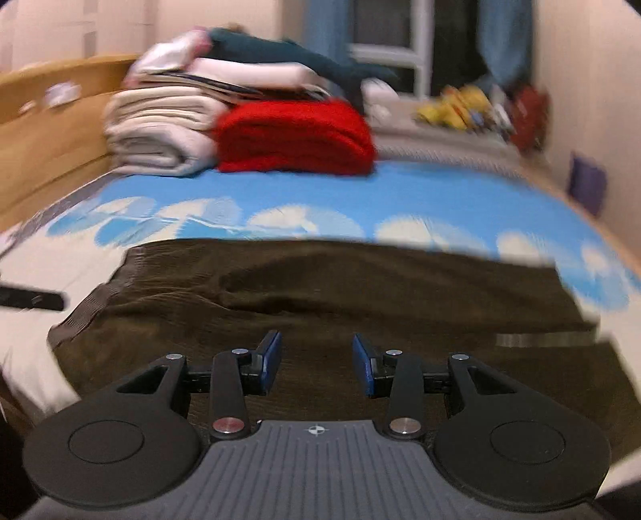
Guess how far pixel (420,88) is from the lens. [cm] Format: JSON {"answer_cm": 190}
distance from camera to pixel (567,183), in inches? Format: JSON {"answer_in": 42}
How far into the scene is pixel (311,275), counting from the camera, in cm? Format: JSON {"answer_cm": 49}
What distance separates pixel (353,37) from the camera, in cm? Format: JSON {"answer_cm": 181}
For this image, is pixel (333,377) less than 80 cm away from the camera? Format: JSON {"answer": true}
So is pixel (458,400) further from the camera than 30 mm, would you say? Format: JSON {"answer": true}
